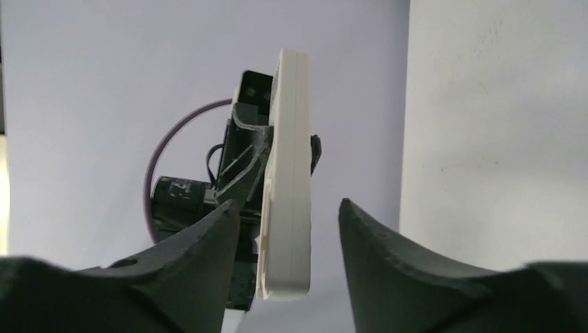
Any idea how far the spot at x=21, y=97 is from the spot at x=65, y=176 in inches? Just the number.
7.5
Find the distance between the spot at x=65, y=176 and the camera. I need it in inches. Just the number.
26.3
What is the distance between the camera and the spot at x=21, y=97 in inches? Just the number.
25.5
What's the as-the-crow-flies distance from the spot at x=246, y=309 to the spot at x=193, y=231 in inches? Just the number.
11.1
